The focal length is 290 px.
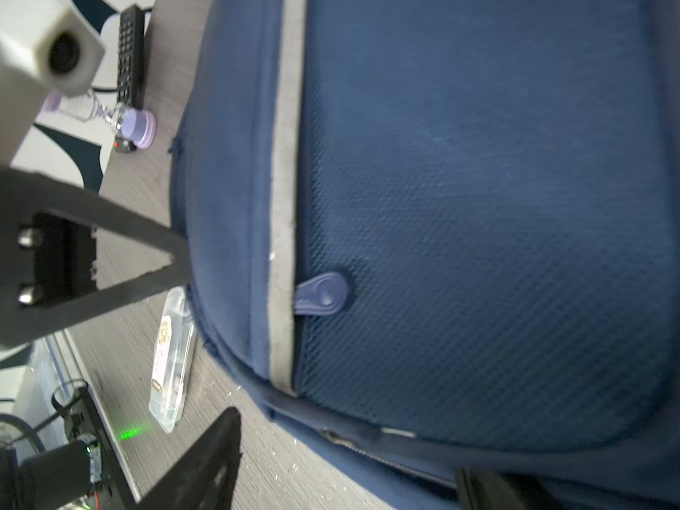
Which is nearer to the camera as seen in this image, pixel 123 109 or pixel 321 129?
pixel 321 129

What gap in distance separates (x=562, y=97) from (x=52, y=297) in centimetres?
18.8

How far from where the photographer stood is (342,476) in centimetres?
19.9

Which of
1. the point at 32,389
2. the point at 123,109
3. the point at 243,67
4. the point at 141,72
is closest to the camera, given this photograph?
the point at 243,67

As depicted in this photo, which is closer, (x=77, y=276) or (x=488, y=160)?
(x=488, y=160)

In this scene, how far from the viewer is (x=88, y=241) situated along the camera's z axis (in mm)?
143

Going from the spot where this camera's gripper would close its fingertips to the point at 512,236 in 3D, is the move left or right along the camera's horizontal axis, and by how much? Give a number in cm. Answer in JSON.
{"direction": "right", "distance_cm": 4.0}

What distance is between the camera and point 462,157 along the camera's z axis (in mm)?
74

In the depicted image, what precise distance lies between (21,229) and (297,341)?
0.114m

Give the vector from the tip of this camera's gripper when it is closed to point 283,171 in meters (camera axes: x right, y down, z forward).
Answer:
(-0.021, -0.078, 0.005)

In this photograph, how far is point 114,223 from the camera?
127 millimetres

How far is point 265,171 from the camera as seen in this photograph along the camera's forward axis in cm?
10.2

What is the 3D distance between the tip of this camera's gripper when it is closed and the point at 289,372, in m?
0.023

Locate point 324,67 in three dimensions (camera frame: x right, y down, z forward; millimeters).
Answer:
(-5, -60, 99)

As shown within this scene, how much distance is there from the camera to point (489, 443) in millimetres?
71

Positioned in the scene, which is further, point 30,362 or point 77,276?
point 30,362

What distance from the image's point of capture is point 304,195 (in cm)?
9.8

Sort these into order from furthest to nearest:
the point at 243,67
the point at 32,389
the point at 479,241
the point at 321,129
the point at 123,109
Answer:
the point at 32,389, the point at 123,109, the point at 243,67, the point at 321,129, the point at 479,241

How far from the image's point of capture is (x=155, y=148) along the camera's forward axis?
0.373 metres

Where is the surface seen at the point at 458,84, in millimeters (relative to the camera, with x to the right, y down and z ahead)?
(32, -42, 75)

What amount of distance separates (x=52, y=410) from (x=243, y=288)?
604 mm

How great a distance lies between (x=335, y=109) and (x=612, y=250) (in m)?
0.082

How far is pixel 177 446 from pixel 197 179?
0.298 m

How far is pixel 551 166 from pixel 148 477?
1.473ft

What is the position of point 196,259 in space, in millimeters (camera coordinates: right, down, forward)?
(-61, 2, 124)

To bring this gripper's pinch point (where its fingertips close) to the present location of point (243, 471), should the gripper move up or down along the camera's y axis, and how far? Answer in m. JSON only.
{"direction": "down", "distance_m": 0.125}

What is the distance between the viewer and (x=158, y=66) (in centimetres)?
38.5
